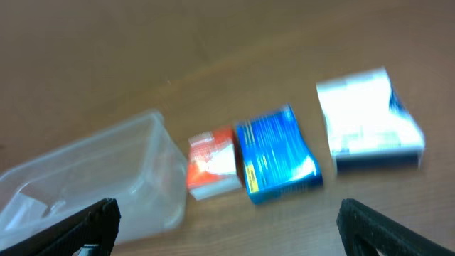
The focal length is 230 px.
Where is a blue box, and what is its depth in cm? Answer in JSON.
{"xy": [281, 167], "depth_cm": 25.9}
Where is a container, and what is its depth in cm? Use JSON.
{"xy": [124, 164], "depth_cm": 37.4}
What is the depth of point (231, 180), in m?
0.286
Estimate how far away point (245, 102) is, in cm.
42.9
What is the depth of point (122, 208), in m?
0.246
